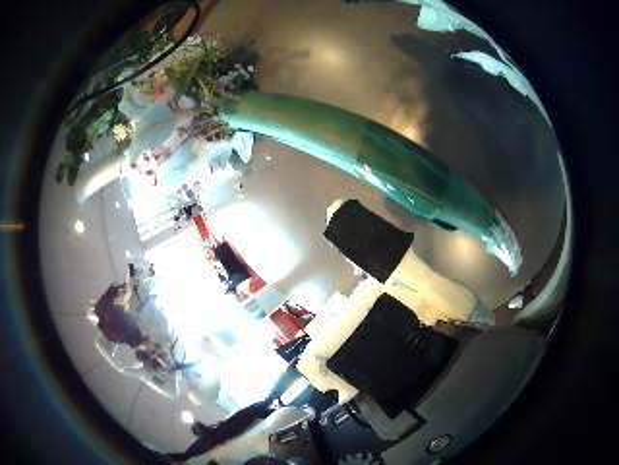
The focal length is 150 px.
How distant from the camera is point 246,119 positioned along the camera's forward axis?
0.293 feet

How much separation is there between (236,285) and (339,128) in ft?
3.874

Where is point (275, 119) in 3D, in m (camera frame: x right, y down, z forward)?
(-0.019, -0.072, 0.081)

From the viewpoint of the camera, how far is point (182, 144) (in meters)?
0.130

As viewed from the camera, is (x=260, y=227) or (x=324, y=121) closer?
(x=324, y=121)

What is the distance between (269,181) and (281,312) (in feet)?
6.311

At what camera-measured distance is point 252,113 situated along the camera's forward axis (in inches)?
3.33

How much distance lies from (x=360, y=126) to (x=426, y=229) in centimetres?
8.5

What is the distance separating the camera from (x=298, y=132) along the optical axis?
8.0 cm

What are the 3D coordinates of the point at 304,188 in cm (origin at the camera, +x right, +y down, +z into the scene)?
(-0.1, -4.3, 15.4)

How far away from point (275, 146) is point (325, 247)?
132 mm

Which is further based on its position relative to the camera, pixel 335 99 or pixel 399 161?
pixel 335 99

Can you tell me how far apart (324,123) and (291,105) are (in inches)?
1.08

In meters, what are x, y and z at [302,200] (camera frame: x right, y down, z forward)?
(-0.003, -0.032, 0.164)

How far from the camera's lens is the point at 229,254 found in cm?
111.9

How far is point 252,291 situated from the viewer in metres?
1.460

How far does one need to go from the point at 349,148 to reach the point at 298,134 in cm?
3.3

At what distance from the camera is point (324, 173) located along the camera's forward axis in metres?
0.129

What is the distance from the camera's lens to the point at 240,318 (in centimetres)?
38.9

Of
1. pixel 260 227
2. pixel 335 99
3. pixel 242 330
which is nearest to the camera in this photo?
pixel 335 99

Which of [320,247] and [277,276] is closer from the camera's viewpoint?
[320,247]

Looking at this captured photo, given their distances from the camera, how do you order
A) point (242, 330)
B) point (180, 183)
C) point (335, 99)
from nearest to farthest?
point (335, 99)
point (180, 183)
point (242, 330)

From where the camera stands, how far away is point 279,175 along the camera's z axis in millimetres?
171
